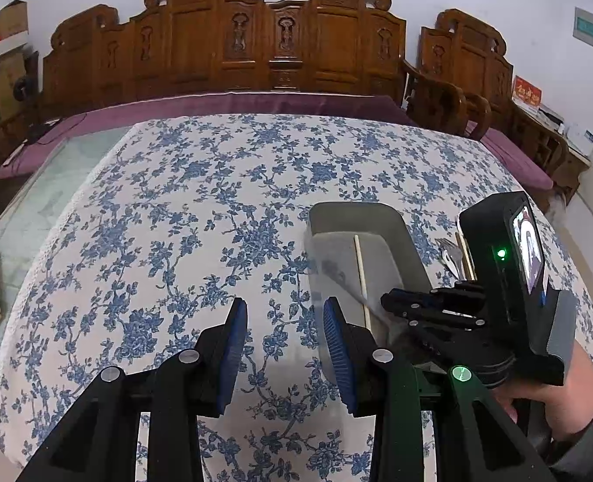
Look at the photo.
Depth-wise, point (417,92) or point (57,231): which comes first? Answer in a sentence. Measured from the camera, the closer of point (417,92) and point (57,231) is point (57,231).
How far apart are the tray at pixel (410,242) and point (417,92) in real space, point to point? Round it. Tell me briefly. The tray at pixel (410,242) and point (417,92) are 101 centimetres apart.
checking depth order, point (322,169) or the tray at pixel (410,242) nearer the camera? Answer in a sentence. Checking point (322,169) against the tray at pixel (410,242), the one with less depth is the tray at pixel (410,242).
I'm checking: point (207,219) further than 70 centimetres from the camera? No
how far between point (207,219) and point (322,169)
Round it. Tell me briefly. Point (207,219) and point (322,169) sit about 23 centimetres from each other.
